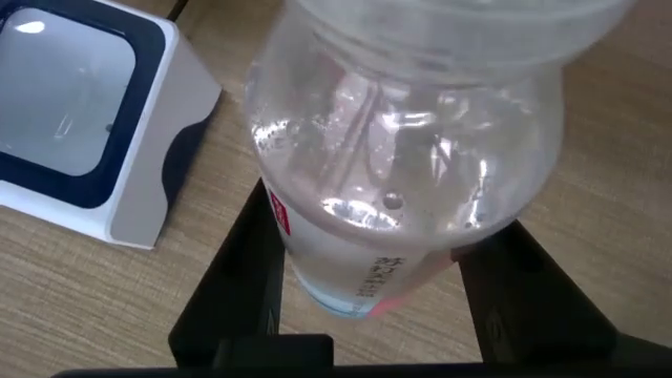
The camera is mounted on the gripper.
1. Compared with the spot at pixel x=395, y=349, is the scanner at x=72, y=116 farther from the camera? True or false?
False
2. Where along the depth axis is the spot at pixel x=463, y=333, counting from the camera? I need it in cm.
Around 19.4 cm
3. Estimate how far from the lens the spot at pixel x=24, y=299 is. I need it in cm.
Around 18.5 cm
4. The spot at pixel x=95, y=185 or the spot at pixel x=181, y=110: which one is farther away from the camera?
The spot at pixel x=181, y=110
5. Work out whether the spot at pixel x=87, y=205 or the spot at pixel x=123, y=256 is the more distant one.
The spot at pixel x=123, y=256
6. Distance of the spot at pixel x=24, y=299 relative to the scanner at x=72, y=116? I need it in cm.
Around 11.4 cm
